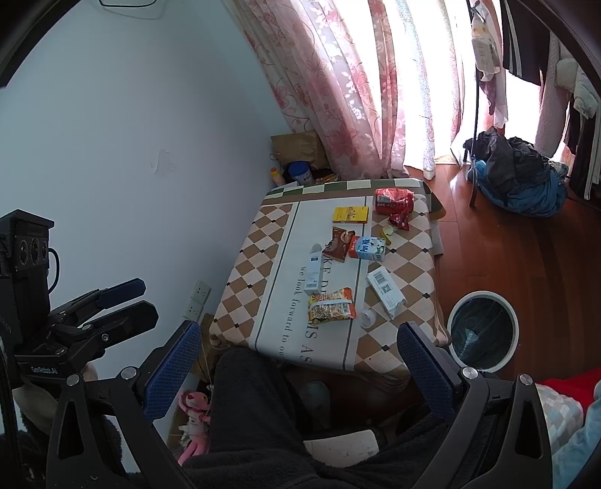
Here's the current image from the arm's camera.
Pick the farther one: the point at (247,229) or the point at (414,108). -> The point at (247,229).
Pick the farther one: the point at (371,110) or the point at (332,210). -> The point at (371,110).
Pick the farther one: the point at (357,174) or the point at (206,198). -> The point at (357,174).
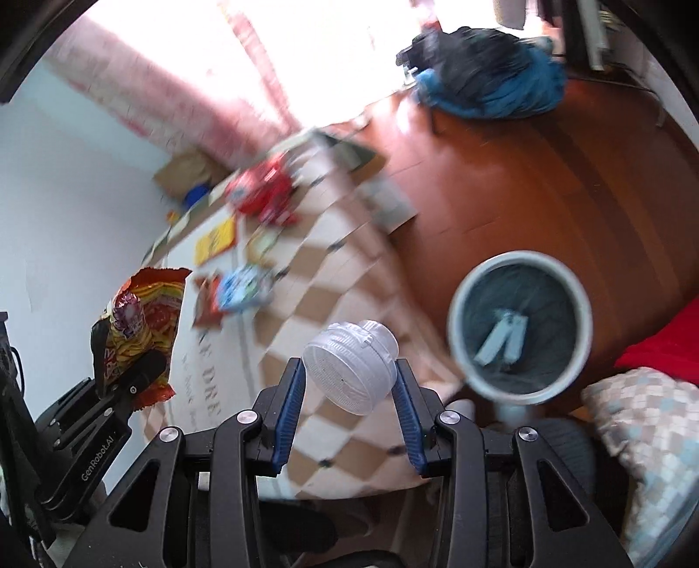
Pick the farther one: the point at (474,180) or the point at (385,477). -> The point at (474,180).
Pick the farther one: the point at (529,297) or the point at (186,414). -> The point at (529,297).
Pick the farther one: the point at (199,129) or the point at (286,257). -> The point at (199,129).
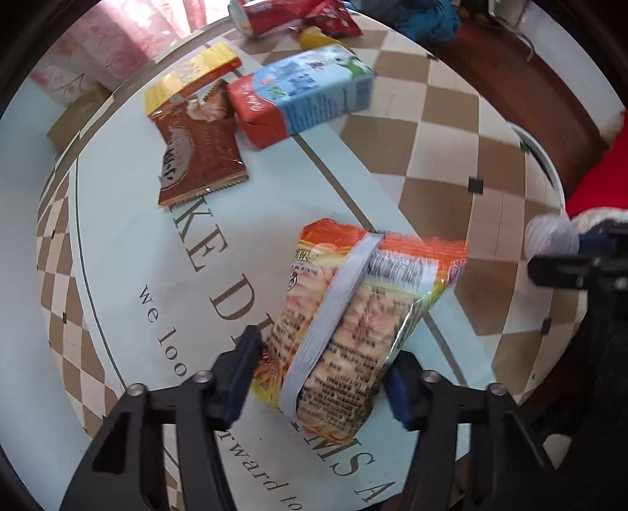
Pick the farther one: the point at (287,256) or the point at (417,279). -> The point at (287,256).
